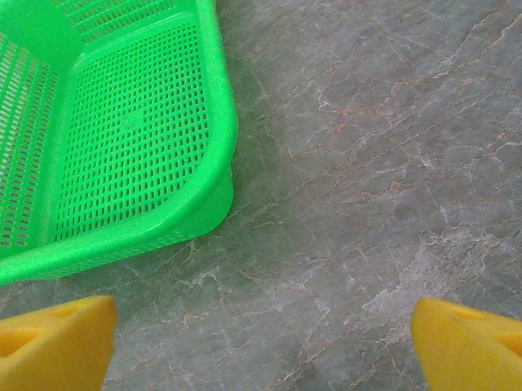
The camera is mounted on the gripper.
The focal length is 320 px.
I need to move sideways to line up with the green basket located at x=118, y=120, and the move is 16 cm to the left.
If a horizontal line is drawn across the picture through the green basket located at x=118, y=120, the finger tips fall below it.
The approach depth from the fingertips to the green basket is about 28 cm.
